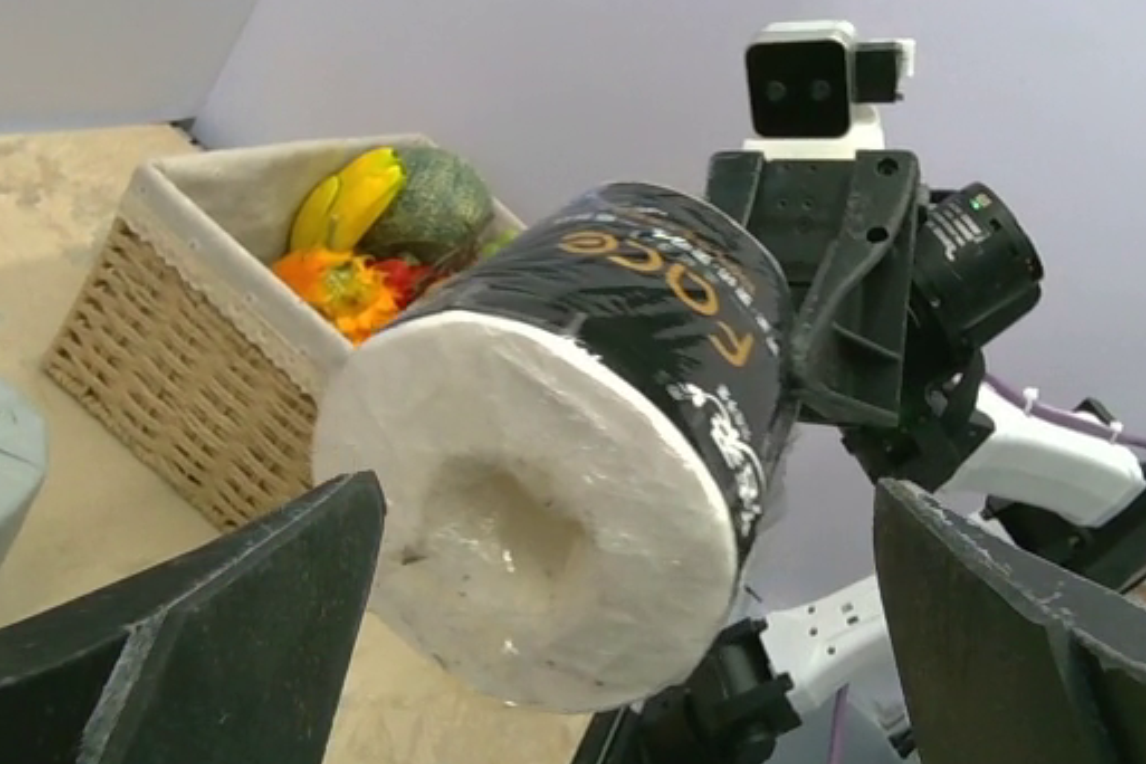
**Question:** Of the green fruit at column 436, row 220 and the black-wrapped paper towel roll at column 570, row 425, is the black-wrapped paper towel roll the one that isn't nearer the camera?
(A) yes (B) no
**Answer:** (B)

**Question:** Pulled directly away from the camera, would the black-wrapped paper towel roll lead the way ahead of the green fruit at column 436, row 220?
(A) no (B) yes
**Answer:** (A)

